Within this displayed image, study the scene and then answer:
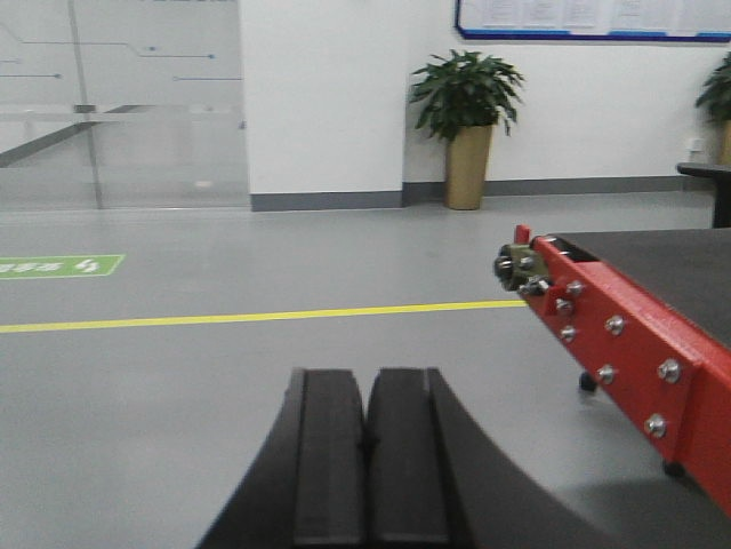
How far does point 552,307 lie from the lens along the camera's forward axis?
0.771 metres

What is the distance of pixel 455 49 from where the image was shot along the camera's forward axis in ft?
11.319

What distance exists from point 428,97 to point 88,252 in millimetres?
2039

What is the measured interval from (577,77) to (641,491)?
290.4 cm

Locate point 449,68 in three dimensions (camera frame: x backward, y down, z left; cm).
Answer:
(-323.2, -107.1, -49.6)

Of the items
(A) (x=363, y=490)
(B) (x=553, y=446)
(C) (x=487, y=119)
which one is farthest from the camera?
(C) (x=487, y=119)

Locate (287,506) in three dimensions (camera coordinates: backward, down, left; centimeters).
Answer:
(-9.0, 3.9, 1.2)

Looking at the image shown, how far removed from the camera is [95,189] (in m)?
3.346

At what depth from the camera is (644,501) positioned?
51.87 inches

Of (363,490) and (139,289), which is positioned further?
(139,289)

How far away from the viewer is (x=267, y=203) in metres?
3.454

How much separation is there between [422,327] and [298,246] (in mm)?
1015

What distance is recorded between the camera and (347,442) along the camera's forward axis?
10.4 centimetres

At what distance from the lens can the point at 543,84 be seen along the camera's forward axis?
3.592 metres

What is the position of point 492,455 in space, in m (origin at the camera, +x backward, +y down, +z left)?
(-0.100, 0.035, -0.023)

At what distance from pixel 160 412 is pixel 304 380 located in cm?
163.5

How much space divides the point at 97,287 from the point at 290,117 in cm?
148.2

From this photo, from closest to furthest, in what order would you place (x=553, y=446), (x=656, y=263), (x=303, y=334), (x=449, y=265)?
(x=656, y=263) < (x=553, y=446) < (x=303, y=334) < (x=449, y=265)

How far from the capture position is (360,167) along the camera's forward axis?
3446 mm

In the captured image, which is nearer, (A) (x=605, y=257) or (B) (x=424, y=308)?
(A) (x=605, y=257)

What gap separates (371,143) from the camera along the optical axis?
340.5cm

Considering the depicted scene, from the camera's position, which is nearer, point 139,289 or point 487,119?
point 139,289

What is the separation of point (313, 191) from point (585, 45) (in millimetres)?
1918
